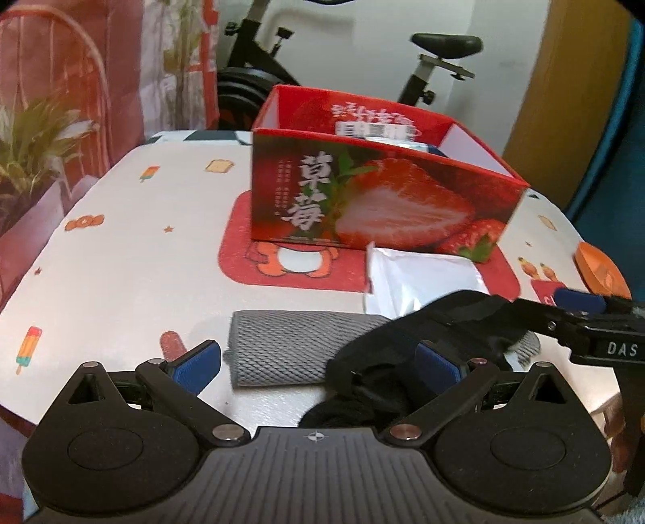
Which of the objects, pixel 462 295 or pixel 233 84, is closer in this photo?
pixel 462 295

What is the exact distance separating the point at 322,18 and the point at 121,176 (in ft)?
3.366

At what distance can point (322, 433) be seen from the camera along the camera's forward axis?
6.0 cm

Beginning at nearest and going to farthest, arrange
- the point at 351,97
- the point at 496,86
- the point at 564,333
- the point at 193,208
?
1. the point at 564,333
2. the point at 193,208
3. the point at 351,97
4. the point at 496,86

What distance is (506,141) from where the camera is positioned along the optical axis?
2.321 feet

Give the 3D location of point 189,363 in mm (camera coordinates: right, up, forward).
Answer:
(-50, -36, 107)

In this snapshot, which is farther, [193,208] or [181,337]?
[193,208]

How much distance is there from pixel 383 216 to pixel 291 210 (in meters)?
0.095

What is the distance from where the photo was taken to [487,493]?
3.6 cm

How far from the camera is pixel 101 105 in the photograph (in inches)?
12.76

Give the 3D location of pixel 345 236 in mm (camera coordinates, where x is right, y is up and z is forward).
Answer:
(31, 39, 326)

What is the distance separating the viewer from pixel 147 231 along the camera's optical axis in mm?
315

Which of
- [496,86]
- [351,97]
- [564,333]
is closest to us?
[564,333]

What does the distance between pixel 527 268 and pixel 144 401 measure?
0.477 metres

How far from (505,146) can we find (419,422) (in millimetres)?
935

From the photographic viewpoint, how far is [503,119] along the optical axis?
711mm

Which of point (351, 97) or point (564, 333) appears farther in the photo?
point (351, 97)

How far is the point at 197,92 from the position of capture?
64.5cm

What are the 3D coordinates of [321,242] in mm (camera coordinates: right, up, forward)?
(5, 32, 331)

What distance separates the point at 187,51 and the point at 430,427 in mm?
804

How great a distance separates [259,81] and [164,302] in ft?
2.836

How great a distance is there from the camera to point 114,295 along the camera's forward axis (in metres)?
0.246

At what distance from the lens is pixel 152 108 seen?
48.4 cm
